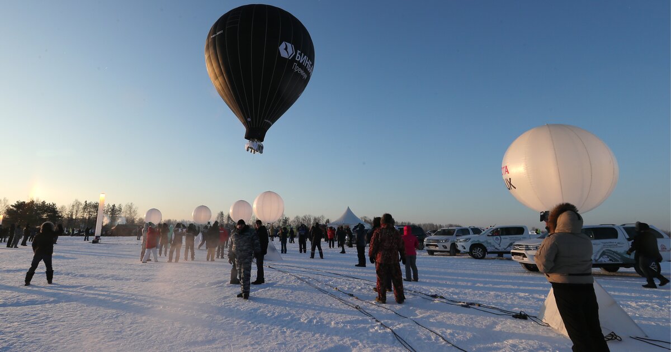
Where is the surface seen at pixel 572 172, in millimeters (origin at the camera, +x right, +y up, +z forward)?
(4614, 71, 6441)

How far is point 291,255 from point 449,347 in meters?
15.7

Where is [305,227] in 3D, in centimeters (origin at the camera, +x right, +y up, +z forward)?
(-189, -324, 2098)

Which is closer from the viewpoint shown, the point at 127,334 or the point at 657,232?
the point at 127,334

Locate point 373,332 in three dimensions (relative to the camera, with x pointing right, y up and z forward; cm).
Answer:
(52, -215, 457)

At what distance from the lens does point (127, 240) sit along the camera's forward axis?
1510 inches

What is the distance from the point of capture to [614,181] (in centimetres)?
674

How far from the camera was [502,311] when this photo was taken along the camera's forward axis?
5.76 m

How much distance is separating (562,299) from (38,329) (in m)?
6.55

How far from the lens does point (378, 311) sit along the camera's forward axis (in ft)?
18.8

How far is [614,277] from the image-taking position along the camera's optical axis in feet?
34.6

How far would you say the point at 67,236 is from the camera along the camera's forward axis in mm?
47562

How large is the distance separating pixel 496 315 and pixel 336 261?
1010 cm

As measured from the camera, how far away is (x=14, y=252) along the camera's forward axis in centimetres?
1764

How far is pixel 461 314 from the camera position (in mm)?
5574

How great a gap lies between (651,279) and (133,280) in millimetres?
13325

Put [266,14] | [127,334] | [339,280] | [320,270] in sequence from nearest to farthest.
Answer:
1. [127,334]
2. [339,280]
3. [320,270]
4. [266,14]

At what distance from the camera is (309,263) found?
551 inches

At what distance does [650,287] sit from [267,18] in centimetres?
1527

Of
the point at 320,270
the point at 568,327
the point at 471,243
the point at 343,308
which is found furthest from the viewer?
the point at 471,243

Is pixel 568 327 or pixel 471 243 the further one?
pixel 471 243

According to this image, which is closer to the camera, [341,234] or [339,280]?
[339,280]

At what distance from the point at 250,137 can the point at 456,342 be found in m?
12.5
